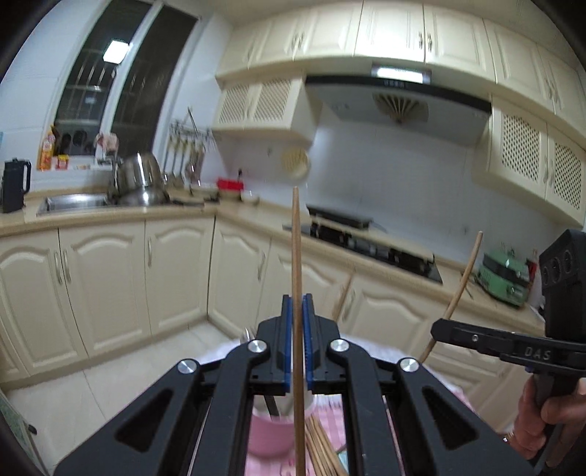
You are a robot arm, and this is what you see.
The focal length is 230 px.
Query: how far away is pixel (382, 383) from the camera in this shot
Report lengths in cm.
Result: 6.3
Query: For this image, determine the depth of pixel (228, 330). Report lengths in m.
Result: 1.293
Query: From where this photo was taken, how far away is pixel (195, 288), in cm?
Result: 123.5
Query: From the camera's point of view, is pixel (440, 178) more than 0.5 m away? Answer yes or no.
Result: Yes
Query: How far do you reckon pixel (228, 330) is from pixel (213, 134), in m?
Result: 1.468
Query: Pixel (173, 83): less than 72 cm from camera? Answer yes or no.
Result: No
